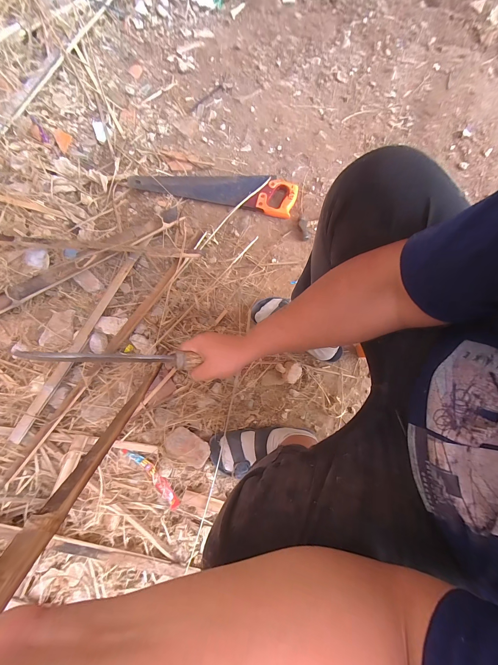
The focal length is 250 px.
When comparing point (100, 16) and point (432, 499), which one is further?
point (100, 16)

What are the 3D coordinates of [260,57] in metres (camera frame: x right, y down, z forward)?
(0.045, -1.112, 1.020)

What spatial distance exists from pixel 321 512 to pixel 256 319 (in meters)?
0.495

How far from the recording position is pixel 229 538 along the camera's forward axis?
24.9cm

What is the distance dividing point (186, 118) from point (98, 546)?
1294mm

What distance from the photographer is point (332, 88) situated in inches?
37.99

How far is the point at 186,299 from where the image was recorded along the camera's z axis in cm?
71.4

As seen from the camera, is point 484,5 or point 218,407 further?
point 484,5

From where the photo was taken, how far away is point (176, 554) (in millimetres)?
580

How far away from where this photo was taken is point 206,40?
3.409 feet

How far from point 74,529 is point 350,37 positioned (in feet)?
6.314

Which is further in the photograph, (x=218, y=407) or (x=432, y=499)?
(x=218, y=407)

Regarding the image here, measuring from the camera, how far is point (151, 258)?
0.738m

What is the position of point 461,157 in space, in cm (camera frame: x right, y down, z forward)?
(75.5, -61.8, 89.4)

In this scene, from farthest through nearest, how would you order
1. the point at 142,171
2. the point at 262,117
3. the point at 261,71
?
the point at 261,71 → the point at 262,117 → the point at 142,171

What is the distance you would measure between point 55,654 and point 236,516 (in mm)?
167

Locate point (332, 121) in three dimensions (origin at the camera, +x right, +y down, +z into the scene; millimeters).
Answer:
(301, -761, 913)

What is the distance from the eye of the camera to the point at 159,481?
0.596 metres

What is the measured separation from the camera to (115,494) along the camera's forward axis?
0.591 meters

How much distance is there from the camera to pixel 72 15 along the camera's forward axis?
101.1cm

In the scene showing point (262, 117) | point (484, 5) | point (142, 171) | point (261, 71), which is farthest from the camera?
point (484, 5)

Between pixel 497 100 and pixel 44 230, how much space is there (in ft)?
5.585

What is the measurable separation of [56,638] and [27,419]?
2.060 feet
